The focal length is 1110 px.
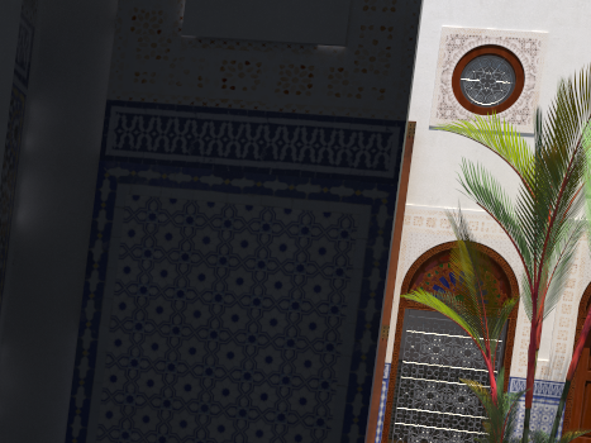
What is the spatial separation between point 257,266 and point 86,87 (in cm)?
41

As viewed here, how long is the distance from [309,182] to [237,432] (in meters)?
0.40

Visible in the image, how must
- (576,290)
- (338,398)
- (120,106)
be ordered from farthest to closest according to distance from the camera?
(576,290) > (120,106) > (338,398)

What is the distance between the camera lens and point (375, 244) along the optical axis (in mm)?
1738

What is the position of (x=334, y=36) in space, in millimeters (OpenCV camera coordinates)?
(56, -274, 1801)

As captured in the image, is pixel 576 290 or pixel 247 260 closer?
pixel 247 260

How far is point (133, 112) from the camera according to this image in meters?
1.81

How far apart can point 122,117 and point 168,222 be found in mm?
185

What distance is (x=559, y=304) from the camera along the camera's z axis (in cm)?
628

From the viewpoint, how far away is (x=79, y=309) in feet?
5.81

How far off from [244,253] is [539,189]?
381 centimetres

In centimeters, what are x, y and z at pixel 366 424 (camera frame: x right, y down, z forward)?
(11, 31, 168)

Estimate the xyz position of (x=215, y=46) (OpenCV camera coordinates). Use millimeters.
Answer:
(-127, -267, 1822)

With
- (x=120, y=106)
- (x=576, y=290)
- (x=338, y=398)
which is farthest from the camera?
(x=576, y=290)

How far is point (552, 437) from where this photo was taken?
5.37m

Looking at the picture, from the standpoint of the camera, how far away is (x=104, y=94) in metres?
1.84

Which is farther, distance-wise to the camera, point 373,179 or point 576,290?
point 576,290

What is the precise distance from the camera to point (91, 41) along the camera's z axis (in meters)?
1.86

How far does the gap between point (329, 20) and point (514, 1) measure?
504cm

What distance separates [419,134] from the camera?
653 cm

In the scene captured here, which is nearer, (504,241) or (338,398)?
(338,398)

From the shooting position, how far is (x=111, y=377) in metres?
1.73

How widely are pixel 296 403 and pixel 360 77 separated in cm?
50
